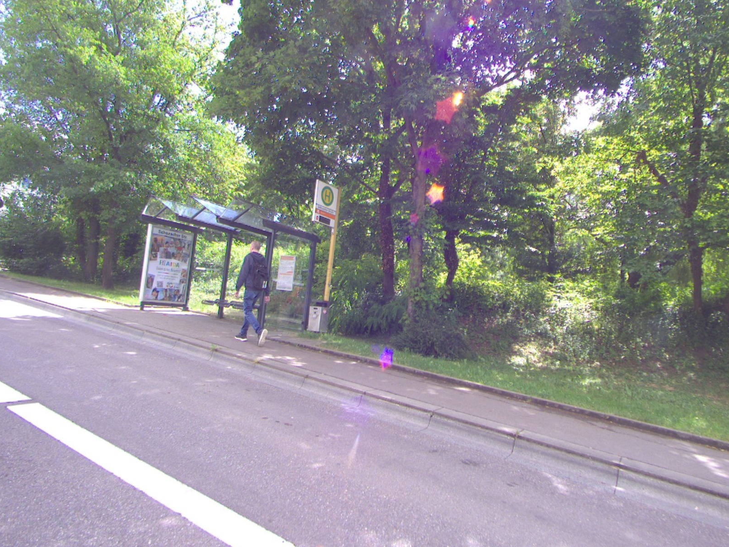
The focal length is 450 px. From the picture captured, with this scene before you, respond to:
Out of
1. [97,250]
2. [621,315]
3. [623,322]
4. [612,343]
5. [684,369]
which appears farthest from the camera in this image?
[97,250]

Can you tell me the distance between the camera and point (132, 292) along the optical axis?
18.0 metres

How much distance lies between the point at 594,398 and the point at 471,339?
17.2 feet

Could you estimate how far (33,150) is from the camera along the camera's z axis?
47.4ft

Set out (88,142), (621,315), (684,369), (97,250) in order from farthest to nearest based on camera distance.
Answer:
(97,250) → (88,142) → (621,315) → (684,369)

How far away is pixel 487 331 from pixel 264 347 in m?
6.68

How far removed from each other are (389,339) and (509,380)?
524cm

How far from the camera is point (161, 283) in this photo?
1263 centimetres

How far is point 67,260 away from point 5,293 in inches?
410

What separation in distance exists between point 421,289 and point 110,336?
6.28 m

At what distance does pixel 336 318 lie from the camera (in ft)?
41.0

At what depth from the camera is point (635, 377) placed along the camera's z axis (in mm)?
9251

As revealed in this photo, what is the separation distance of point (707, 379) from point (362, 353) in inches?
289

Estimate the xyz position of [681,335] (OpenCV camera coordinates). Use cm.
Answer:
(792, 147, 1068)

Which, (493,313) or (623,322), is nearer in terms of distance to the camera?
(623,322)

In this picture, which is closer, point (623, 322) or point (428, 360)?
point (428, 360)

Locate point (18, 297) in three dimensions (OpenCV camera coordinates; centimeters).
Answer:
(-863, 60, 1184)

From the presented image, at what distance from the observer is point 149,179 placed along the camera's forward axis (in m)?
16.8

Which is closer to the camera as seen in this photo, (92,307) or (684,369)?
(684,369)

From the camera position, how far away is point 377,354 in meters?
8.66

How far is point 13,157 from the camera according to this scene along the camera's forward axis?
566 inches

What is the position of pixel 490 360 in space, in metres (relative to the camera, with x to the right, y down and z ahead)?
(3.08, 2.04, 10.73)

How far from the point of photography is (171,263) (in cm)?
1285
